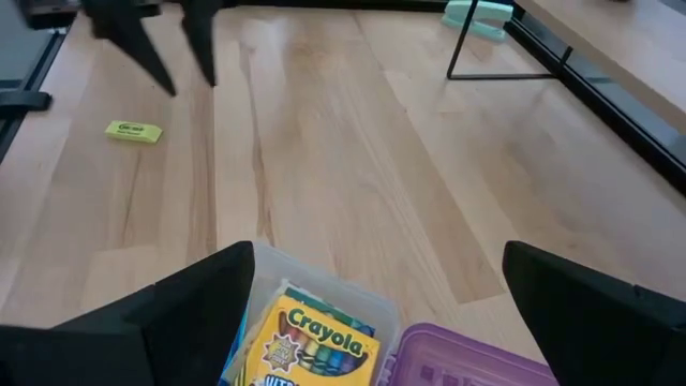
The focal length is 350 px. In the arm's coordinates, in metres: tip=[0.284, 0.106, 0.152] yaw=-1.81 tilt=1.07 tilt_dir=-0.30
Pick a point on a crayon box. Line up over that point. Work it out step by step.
Crayon box: pixel (316, 346)
Going straight down, the gripper lands at: (338, 361)
Gap right in the image ≈ -0.013 m
Gap up in the image ≈ 0.008 m
Image right, in the arm's axes = (cos(yaw), sin(yaw)) = (cos(-1.81), sin(-1.81)) = (-0.237, -0.972)
Image up, in the arm's axes = (-sin(yaw), cos(yaw)) = (0.972, -0.237)
Move = gap right * image right + gap up * image up = -0.013 * (-0.237, -0.972) + 0.008 * (0.972, -0.237) = (0.011, 0.011) m
Goal = tip + move = (0.284, 0.106) + (0.011, 0.011) = (0.295, 0.117) m
Length of the move = sqrt(0.011^2 + 0.011^2) = 0.016 m
Lined up to begin with (within 0.02 m)? 0.016 < 0.02, so yes
